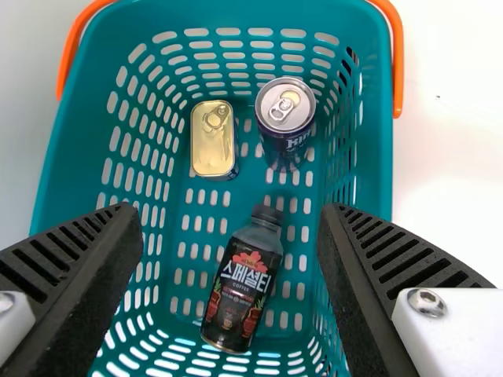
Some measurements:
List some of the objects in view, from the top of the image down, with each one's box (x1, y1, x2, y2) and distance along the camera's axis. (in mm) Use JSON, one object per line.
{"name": "teal plastic basket", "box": [31, 0, 393, 377], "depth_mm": 311}
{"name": "dark soda can", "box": [255, 77, 316, 171], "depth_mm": 277}
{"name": "gold sardine tin", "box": [191, 101, 238, 180], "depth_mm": 389}
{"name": "dark soda can", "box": [200, 206, 283, 353], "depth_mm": 332}

